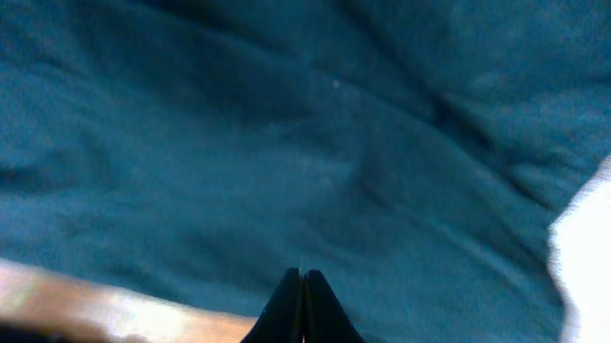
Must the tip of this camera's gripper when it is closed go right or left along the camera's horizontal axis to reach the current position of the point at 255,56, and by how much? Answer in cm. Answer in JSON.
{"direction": "left", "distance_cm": 2.1}

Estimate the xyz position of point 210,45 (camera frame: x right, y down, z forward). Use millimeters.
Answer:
(-42, -57, 140)

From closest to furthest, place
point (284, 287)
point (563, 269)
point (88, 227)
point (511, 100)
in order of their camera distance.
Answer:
point (284, 287)
point (511, 100)
point (563, 269)
point (88, 227)

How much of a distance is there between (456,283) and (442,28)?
0.496ft

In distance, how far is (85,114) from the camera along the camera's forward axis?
0.168 m

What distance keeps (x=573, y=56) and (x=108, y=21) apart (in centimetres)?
19.9

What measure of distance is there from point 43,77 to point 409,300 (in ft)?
0.822

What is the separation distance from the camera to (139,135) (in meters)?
0.169

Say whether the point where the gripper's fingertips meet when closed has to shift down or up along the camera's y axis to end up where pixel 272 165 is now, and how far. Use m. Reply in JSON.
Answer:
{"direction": "up", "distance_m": 0.038}

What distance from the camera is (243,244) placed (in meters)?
0.201

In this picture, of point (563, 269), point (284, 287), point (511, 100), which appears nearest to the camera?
point (284, 287)

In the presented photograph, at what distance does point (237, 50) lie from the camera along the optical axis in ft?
0.459

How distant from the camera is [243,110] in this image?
0.155 meters

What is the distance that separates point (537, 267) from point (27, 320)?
41.9 centimetres

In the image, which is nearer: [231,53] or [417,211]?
[231,53]

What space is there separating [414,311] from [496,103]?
5.71 inches

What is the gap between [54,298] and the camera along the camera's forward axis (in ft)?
0.868

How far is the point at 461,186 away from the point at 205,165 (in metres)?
0.136

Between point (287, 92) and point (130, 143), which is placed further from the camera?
point (130, 143)

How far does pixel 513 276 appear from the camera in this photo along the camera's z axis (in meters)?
0.182

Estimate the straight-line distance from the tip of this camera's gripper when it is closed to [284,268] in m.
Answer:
0.116

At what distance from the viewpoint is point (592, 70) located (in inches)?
4.85

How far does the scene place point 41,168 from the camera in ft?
0.630

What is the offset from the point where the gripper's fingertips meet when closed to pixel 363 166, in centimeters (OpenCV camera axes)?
(3.1, -3.7, 6.4)

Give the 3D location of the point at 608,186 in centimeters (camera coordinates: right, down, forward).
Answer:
(14.6, 0.8, 14.7)

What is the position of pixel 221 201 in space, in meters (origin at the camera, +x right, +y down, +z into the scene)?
(-0.049, 0.019, 0.186)

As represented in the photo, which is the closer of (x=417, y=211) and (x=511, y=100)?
(x=511, y=100)
